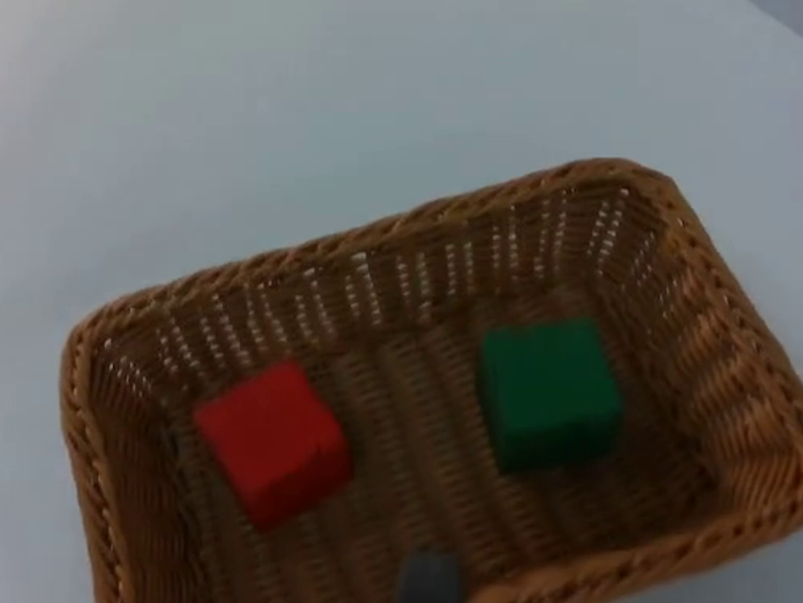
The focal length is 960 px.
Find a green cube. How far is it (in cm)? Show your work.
Position in the image: (551, 400)
Endpoints: (541, 326), (560, 466)
Span in the image = √((560 − 541)² + (466 − 326)²) = 141 px
Actual span ≈ 6.5 cm
Depth = focal length × actual span ÷ span in the image = 960 × 6.5 ÷ 141 = 44.3 cm
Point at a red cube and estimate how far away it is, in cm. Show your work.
Position in the image: (275, 438)
Endpoints: (244, 382), (312, 505)
Span in the image = √((312 − 244)² + (505 − 382)²) = 141 px
Actual span ≈ 6.5 cm
Depth = focal length × actual span ÷ span in the image = 960 × 6.5 ÷ 141 = 44.3 cm
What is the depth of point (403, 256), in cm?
45.6
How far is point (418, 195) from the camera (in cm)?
53.7
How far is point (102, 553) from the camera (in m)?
0.382
